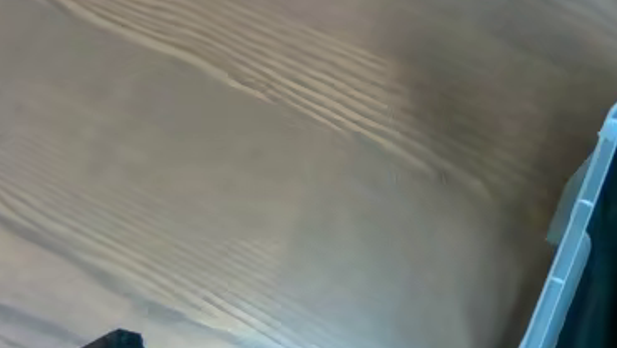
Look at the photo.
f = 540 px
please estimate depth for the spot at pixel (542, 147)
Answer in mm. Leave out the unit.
446
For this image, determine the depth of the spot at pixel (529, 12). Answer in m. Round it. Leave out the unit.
0.48
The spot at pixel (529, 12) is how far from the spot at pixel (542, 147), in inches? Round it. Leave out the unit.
5
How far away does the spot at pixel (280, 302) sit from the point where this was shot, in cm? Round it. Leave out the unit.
45
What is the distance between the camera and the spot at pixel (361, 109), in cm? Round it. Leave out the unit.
48
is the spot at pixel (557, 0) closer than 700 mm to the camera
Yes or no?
Yes
